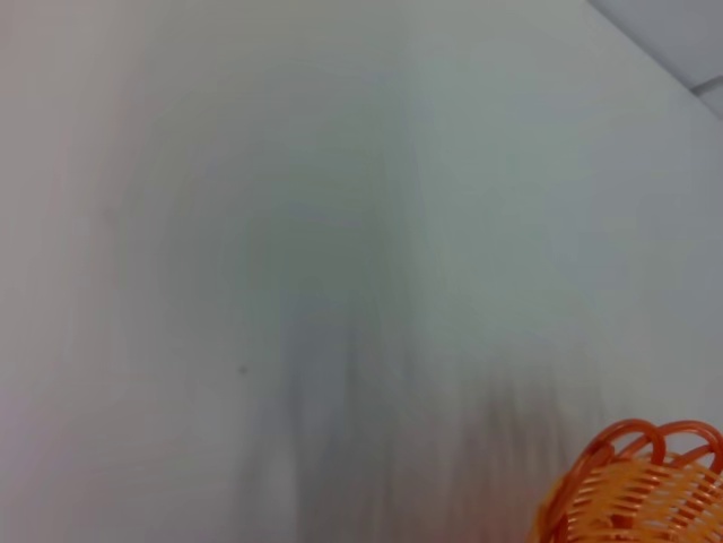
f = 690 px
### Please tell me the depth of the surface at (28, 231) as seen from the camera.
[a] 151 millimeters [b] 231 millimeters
a

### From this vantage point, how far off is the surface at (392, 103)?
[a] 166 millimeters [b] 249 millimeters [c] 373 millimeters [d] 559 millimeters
b

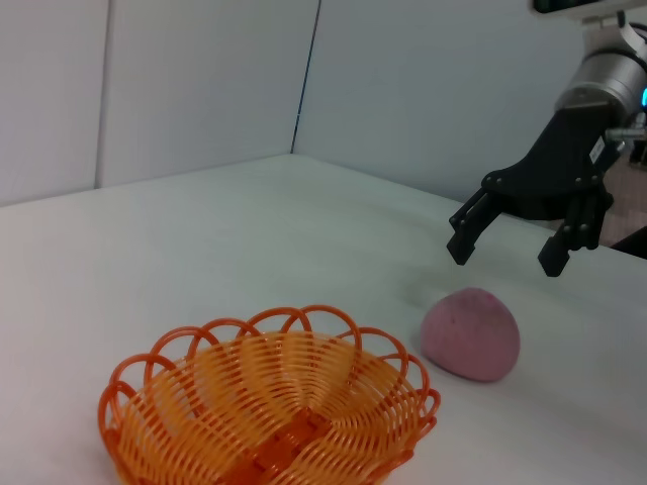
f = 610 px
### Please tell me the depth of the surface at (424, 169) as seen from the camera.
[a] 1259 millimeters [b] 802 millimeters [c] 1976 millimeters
b

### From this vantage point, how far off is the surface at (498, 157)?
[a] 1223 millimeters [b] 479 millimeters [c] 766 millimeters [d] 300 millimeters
c

